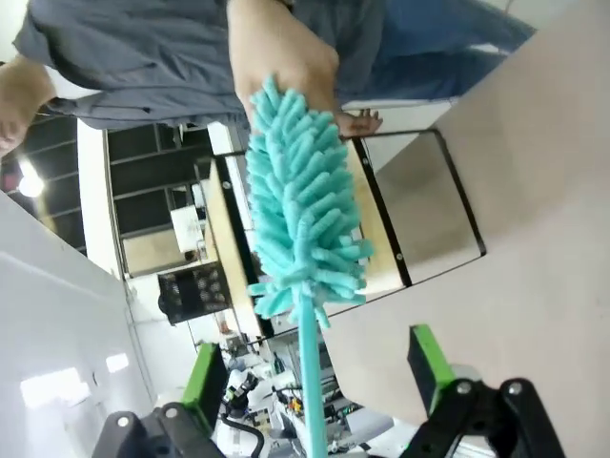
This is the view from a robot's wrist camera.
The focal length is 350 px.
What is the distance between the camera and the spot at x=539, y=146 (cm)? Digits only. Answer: 35.4
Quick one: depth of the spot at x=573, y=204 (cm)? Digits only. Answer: 32.5
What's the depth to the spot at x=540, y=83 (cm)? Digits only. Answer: 32.0
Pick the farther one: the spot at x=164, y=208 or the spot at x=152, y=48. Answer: spot at x=164, y=208
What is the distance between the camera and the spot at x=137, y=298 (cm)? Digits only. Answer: 445.8
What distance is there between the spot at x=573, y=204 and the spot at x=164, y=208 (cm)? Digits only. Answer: 477.3
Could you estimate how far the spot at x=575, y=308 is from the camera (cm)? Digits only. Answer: 34.5
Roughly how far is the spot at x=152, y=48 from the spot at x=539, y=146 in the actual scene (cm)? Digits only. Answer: 54.7
